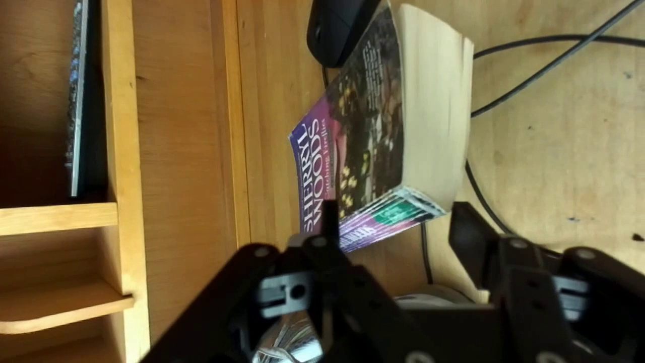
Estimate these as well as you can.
Q1. Guess how far the spot at (109, 173) is from the lens.
[A] 31 cm
[B] 17 cm
A1. A

Q2. Guess how far the spot at (448, 247) is from the lens.
[A] 54 cm
[B] 12 cm
[C] 25 cm
[D] 5 cm
A2. C

Q3. Guess how far the spot at (27, 261) is from the lens.
[A] 18 cm
[B] 4 cm
[C] 37 cm
[D] 9 cm
A3. C

Q4. Guess how far the spot at (586, 113) is from the lens.
[A] 30 cm
[B] 11 cm
[C] 49 cm
[D] 18 cm
A4. D

Q5. Guess how far the spot at (7, 307) is from the lens.
[A] 28 cm
[B] 7 cm
[C] 14 cm
[D] 58 cm
A5. A

